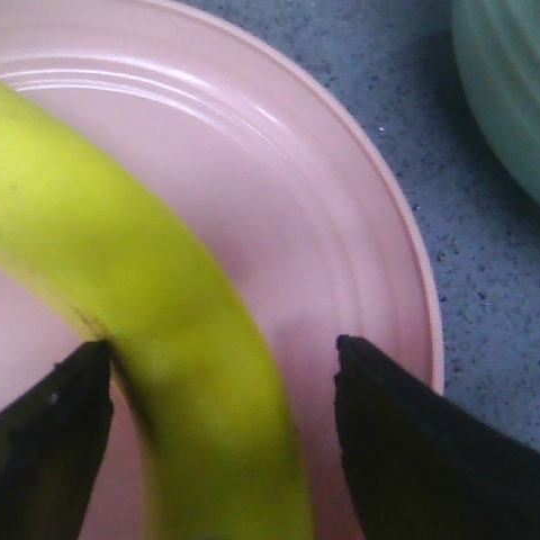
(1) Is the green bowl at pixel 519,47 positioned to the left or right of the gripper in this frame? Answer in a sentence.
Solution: The answer is right.
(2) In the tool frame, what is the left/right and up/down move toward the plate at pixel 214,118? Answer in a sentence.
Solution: To center the plate at pixel 214,118 on the tool axis, the gripper moves 0.001 m left and 0.047 m up.
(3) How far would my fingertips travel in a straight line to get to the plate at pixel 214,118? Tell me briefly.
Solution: Around 0.102 m, I'd say.
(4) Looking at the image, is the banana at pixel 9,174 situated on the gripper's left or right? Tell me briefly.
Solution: Confirmed: left.
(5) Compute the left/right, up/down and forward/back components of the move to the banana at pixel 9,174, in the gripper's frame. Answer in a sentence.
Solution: It's 0.046 m left, 0.044 m up and 0.023 m forward.
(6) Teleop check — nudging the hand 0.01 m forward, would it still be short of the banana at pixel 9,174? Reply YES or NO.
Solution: YES
